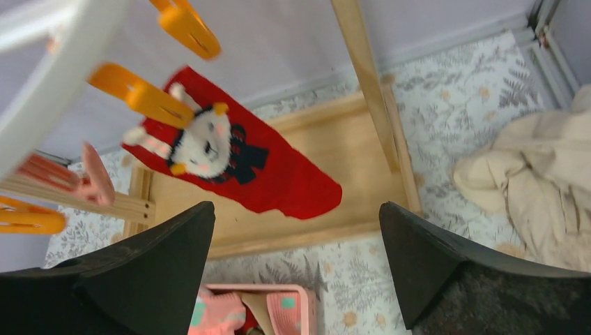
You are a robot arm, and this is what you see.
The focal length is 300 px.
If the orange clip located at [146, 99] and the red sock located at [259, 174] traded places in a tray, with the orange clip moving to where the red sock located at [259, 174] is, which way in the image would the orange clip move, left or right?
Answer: Right
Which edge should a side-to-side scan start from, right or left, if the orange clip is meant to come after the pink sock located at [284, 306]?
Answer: Right
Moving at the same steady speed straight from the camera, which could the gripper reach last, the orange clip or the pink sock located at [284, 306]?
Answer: The pink sock
